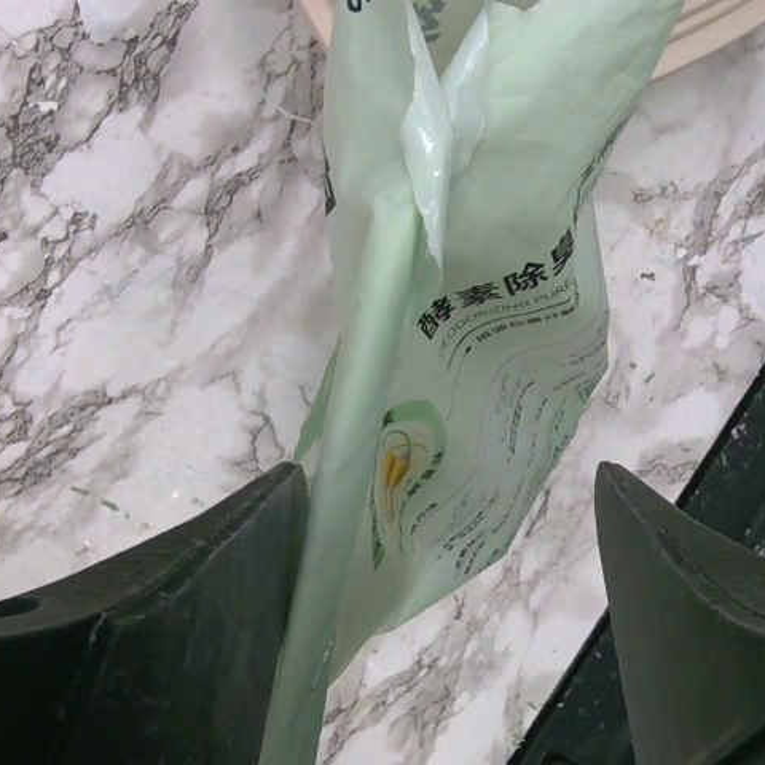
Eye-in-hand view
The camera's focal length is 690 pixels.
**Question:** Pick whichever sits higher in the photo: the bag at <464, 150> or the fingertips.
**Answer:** The bag at <464, 150>.

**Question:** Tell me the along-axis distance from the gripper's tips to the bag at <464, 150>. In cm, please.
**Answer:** 5.4 cm.

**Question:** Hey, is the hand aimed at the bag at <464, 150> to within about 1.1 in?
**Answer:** No.

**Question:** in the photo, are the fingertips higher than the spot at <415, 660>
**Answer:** Yes.

